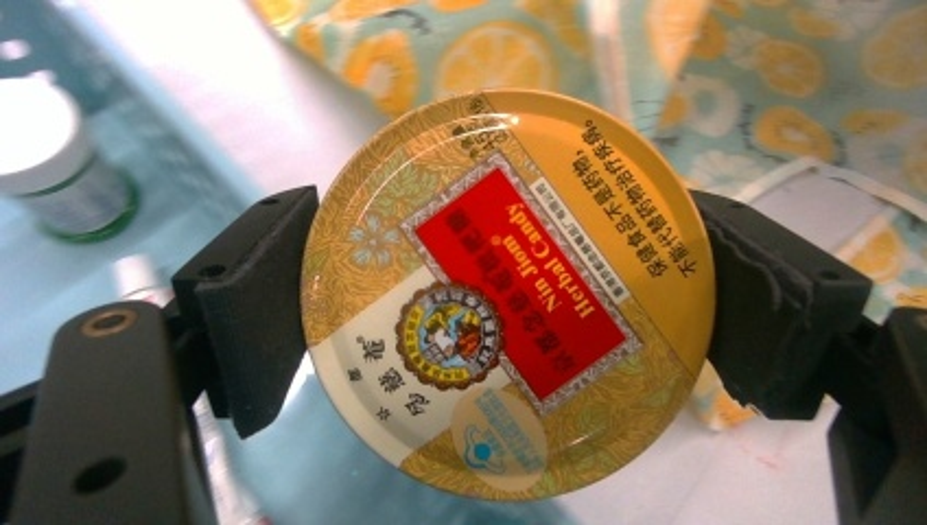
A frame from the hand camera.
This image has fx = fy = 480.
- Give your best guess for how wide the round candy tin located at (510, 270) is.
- 6.4cm.
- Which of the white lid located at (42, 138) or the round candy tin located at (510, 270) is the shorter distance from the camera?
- The round candy tin.
